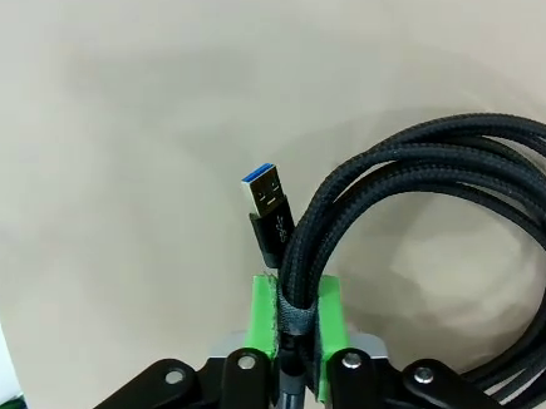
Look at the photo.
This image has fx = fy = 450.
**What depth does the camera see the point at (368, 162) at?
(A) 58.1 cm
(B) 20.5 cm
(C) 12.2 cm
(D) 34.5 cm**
C

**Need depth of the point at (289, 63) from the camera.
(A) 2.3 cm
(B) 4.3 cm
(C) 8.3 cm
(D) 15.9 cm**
D

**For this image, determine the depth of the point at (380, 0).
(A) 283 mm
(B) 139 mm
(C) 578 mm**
B

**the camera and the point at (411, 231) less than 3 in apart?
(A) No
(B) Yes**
A

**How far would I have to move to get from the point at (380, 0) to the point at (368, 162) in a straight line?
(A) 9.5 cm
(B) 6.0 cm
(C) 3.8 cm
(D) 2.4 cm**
B

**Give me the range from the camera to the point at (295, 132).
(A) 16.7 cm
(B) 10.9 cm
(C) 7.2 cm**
A

